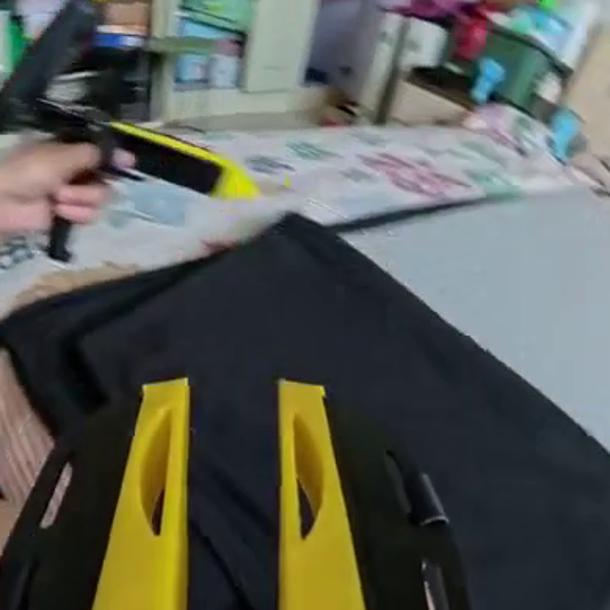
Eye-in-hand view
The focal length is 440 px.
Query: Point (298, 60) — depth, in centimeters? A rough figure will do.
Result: 348cm
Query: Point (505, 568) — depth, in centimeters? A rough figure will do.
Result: 31cm
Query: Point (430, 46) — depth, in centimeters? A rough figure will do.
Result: 268cm
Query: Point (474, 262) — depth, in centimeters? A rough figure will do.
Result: 79cm
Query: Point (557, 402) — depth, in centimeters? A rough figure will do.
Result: 54cm
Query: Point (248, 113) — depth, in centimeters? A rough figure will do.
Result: 351cm
